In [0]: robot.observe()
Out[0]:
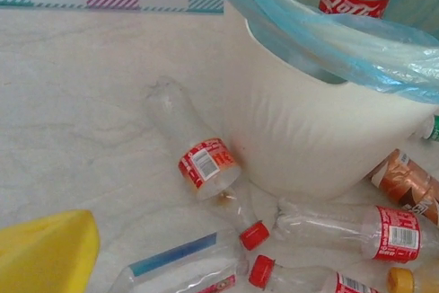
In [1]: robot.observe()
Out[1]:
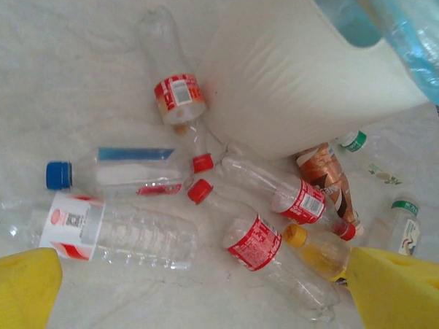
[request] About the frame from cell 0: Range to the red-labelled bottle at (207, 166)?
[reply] Approximately 39.6 centimetres.
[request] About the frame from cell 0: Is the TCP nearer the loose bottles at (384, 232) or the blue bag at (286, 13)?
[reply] The blue bag.
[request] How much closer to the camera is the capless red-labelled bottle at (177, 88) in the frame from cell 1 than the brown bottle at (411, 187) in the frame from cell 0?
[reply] 6.6 centimetres.
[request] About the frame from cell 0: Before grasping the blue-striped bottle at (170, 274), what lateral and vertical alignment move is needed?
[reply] 10.0 centimetres left and 23.6 centimetres down.
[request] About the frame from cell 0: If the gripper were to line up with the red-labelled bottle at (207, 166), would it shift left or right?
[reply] Left.
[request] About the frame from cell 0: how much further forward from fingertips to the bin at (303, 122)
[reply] Approximately 19.3 centimetres.
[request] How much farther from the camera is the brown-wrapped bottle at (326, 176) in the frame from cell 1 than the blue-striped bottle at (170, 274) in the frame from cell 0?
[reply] 9.4 centimetres.
